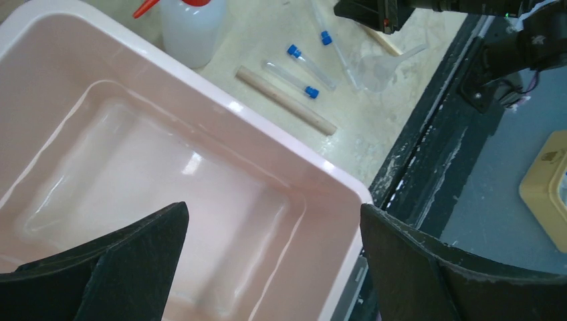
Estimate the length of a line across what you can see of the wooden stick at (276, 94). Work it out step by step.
Physical size ≈ 15.2 cm
Opposite edges: (238, 69), (333, 132)
Apparent size = √((333 - 238)² + (132 - 69)²) = 114 px
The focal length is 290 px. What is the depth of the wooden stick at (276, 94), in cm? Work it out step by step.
Distance from the camera = focal length · physical size / apparent size = 290 · 15.2 / 114 = 38.7 cm
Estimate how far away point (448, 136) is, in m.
0.481
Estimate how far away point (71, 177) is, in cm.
29.4
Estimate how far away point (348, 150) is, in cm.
41.6
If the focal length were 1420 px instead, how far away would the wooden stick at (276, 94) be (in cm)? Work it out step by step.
Distance from the camera = focal length · physical size / apparent size = 1420 · 15.2 / 114 = 189.3 cm
